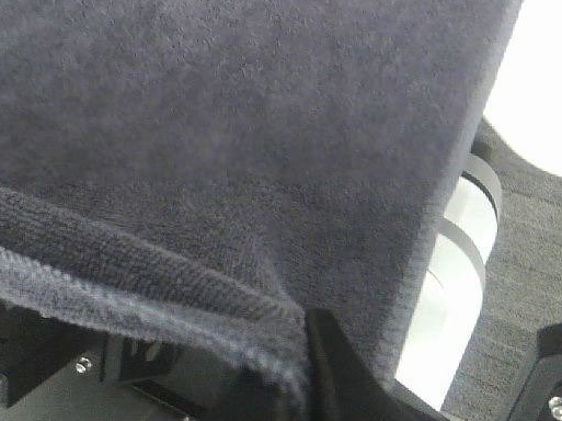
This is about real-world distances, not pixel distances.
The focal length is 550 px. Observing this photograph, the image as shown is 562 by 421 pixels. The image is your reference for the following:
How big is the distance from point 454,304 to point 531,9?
0.304m

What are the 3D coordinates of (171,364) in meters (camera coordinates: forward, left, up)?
(0.404, 0.080, -0.112)

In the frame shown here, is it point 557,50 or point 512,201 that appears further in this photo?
point 512,201

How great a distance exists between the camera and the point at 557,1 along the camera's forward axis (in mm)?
221

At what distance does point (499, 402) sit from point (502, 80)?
0.994 meters

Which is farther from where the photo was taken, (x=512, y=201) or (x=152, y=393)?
(x=512, y=201)

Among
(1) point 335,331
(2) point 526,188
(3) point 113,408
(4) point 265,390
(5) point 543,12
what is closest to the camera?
(4) point 265,390

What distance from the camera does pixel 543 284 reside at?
0.961 meters

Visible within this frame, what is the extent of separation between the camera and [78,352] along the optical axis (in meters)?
0.332

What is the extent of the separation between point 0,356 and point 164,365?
124mm

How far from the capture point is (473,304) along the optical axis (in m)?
0.488

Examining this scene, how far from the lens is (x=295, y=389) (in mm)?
86

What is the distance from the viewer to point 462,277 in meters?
0.470

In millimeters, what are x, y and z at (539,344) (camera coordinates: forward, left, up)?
(248, -118, -61)

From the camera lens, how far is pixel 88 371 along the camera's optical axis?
34.2cm

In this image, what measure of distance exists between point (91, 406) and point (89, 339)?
0.083 metres

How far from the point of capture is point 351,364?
0.092 meters
